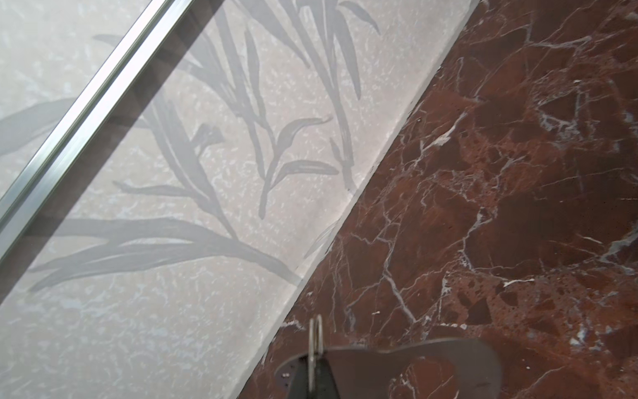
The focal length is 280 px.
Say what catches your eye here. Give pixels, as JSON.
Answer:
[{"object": "keyring", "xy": [365, 374]}]

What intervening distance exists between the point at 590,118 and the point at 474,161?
122mm

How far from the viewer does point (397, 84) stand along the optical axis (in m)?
0.585

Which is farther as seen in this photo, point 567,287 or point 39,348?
point 39,348

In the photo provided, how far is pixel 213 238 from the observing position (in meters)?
0.446

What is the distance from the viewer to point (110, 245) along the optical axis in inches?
14.69

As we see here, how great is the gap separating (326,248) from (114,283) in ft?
1.094

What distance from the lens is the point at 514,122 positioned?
394 millimetres

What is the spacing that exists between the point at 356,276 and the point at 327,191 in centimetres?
17.2

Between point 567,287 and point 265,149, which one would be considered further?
point 265,149

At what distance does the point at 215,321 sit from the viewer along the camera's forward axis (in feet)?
1.541

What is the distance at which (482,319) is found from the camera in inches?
11.51

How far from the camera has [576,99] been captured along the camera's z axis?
35.2 centimetres

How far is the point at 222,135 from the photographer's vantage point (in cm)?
42.7

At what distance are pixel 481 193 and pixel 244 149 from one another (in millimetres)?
348

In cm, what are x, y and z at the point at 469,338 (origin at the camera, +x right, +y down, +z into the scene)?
(15.9, 13.9, 29.1)

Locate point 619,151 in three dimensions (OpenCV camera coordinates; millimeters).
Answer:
(307, -45, 293)

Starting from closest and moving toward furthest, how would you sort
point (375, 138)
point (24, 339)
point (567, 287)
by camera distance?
point (567, 287), point (24, 339), point (375, 138)
